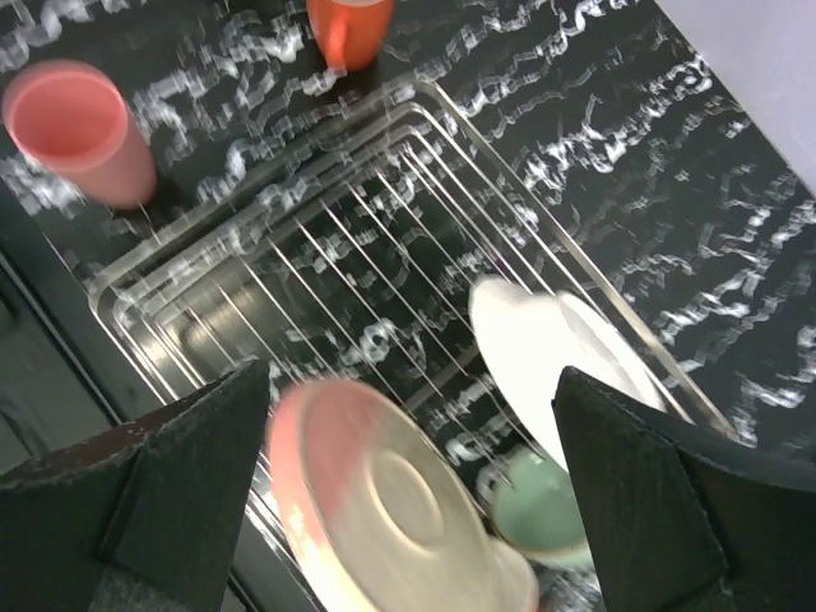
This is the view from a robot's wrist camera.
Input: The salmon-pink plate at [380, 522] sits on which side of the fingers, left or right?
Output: Left.
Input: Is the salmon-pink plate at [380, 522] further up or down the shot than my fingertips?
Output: Down.
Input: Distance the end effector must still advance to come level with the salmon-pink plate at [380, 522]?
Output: Around 0.011 meters.
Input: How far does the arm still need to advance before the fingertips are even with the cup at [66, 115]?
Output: Around 0.286 meters.
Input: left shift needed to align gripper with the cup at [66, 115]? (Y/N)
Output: Y.
